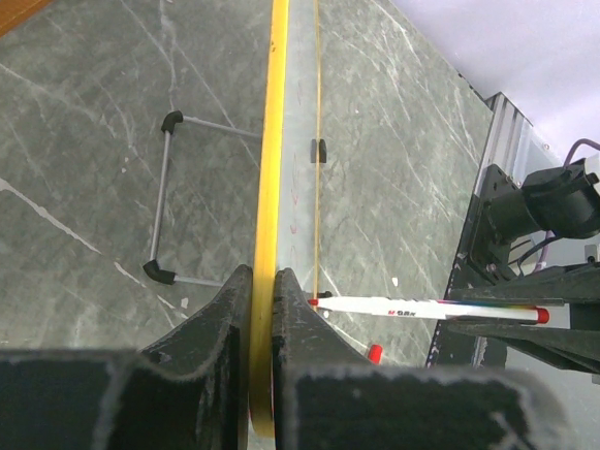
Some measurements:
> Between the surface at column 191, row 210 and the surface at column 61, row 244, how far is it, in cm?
They're about 10.9 centimetres apart.
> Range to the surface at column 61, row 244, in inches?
Somewhere near 12.7 inches.
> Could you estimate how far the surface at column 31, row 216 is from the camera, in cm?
About 31.6 centimetres.
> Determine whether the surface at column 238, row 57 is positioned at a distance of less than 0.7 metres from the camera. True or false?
True
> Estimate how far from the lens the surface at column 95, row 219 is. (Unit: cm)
34.1 centimetres or so.
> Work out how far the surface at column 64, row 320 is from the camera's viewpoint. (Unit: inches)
About 12.1 inches from the camera.
